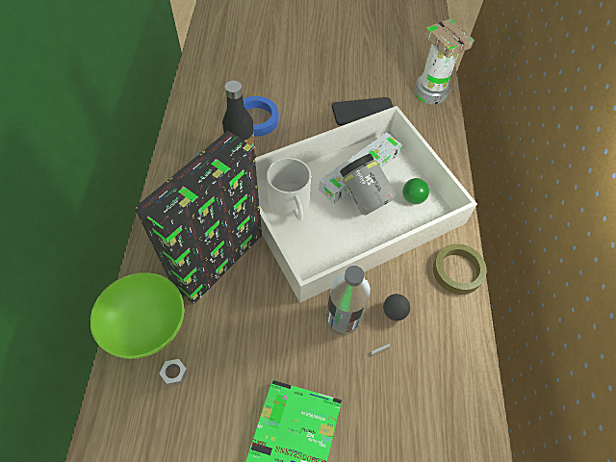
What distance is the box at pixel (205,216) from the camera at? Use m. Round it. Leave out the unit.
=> 0.77
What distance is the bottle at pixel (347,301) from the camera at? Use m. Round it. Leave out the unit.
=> 0.78
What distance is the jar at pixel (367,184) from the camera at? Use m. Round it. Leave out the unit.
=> 0.96
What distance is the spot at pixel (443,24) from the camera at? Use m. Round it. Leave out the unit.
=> 1.10
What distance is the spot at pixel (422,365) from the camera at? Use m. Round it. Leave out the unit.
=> 0.88
